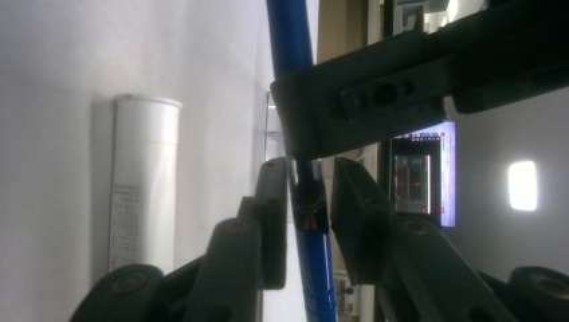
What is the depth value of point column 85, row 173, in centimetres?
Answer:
11 cm
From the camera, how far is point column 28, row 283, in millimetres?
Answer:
95 mm
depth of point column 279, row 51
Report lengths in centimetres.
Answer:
8 cm
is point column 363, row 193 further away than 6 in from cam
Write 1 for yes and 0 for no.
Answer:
0
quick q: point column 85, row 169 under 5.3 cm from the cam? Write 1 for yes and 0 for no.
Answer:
0
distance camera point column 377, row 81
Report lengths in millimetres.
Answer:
66 mm
